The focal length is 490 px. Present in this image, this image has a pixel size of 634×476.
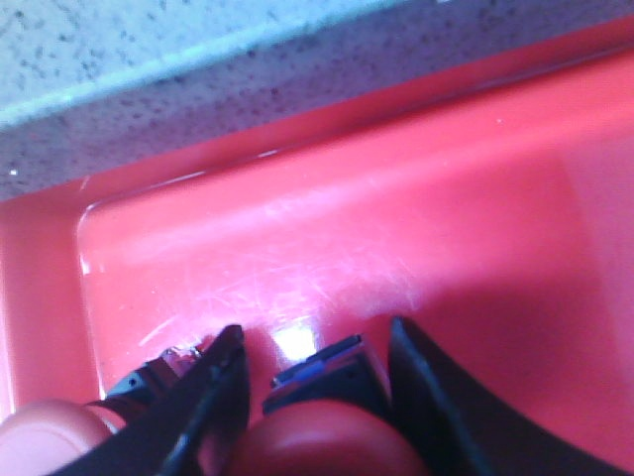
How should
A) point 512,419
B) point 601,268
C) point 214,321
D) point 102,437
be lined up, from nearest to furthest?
point 512,419
point 102,437
point 601,268
point 214,321

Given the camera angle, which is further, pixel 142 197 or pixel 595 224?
pixel 142 197

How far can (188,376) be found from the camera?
8.9 centimetres

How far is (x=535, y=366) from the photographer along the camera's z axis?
6.17 inches

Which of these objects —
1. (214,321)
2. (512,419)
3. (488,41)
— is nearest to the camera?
(512,419)

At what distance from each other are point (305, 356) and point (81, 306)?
0.299ft

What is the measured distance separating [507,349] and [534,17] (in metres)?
0.10

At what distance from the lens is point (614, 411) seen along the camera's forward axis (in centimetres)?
15.1

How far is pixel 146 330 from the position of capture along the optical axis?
0.606 ft

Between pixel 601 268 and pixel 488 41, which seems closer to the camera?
pixel 488 41

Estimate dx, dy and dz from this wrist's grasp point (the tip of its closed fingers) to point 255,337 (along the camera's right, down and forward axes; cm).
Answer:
(-2.4, 0.8, 5.9)

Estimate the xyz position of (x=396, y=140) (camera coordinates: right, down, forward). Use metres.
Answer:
(0.029, -0.031, 0.173)

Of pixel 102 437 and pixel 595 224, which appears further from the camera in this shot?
pixel 595 224

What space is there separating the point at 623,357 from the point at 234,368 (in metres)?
0.12

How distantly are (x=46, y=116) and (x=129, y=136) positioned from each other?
25mm

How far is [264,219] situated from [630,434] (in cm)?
13.6

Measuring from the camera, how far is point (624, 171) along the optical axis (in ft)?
0.52

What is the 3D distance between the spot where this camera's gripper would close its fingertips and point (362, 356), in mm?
9

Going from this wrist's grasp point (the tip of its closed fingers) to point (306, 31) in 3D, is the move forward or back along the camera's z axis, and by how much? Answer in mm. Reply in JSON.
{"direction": "back", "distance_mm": 18}

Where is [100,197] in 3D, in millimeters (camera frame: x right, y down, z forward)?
(-82, -11, 189)

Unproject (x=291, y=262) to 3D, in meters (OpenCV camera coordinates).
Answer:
(-0.008, 0.013, 0.176)

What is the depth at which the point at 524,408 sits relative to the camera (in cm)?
15.6

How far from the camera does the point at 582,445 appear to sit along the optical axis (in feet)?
0.50

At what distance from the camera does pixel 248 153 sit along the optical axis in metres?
0.18

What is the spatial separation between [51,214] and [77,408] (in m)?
0.10

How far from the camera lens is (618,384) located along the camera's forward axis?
151mm

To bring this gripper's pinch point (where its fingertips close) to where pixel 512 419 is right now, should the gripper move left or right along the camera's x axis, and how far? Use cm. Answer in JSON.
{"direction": "right", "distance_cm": 2.6}
